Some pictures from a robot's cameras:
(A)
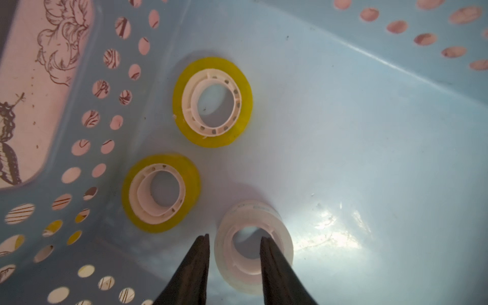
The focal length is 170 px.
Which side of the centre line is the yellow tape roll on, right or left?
left
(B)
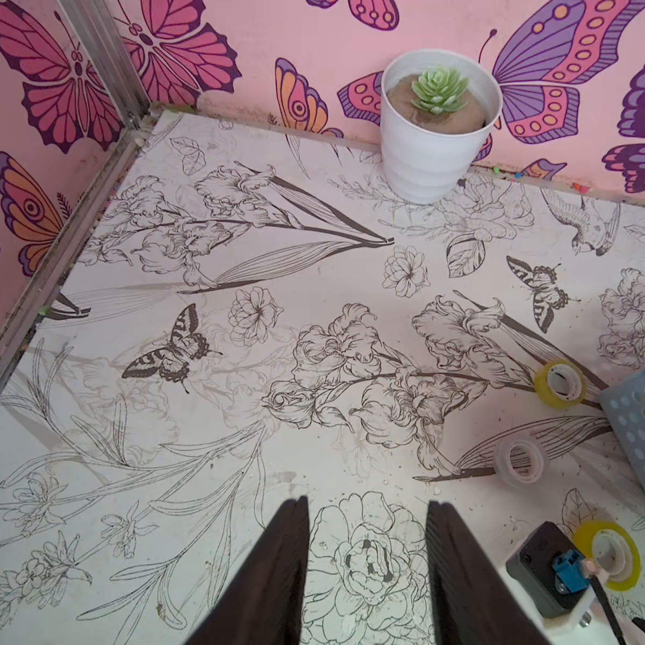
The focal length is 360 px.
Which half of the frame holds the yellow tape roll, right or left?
right
